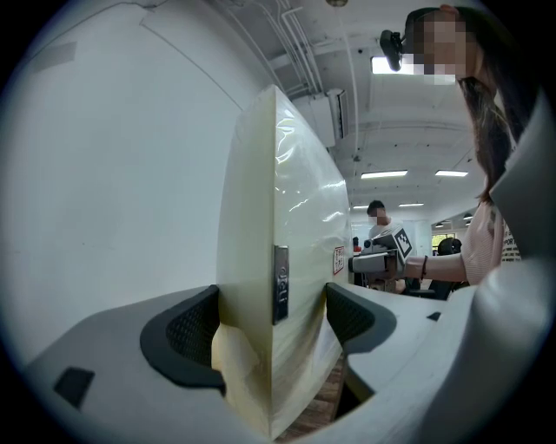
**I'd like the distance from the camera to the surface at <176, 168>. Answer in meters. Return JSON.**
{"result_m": 0.47}

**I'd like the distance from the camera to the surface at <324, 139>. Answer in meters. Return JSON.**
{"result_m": 1.93}

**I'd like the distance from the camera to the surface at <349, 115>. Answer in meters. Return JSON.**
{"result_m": 1.60}

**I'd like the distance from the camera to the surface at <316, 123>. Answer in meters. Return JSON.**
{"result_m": 1.65}

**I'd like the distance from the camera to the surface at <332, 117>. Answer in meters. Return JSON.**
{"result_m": 1.53}

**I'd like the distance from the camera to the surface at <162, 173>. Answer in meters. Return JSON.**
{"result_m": 0.41}

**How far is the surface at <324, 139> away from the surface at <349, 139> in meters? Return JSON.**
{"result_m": 1.06}

